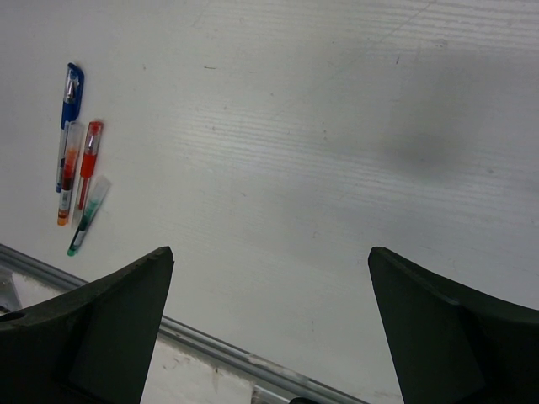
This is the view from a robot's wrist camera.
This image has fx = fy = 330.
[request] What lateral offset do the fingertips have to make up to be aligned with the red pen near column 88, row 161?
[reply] Around 18 cm to the left.
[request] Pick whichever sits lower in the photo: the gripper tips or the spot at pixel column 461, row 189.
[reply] The gripper tips are lower in the photo.
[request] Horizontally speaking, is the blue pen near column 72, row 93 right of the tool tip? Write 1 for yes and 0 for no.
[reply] 0
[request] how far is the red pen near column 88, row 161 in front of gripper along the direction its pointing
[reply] Something like 17 cm.
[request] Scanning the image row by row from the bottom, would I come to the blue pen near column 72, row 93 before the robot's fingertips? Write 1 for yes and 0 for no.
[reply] 0.
